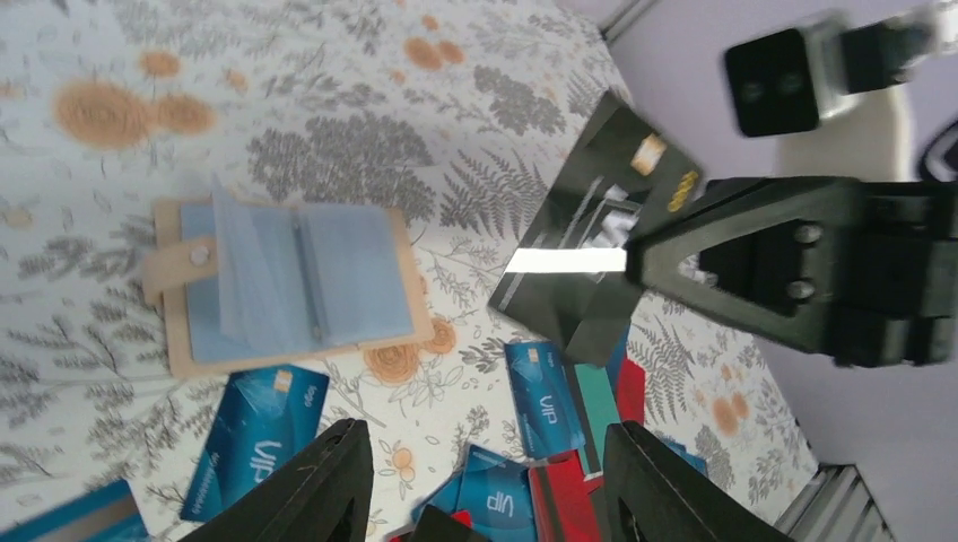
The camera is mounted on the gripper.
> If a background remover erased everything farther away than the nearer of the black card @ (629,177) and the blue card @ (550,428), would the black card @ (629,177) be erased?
no
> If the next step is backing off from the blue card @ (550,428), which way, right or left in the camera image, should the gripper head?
left
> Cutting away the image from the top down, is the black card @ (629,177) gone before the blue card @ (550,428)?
yes
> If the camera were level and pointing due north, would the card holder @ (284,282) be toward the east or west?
west
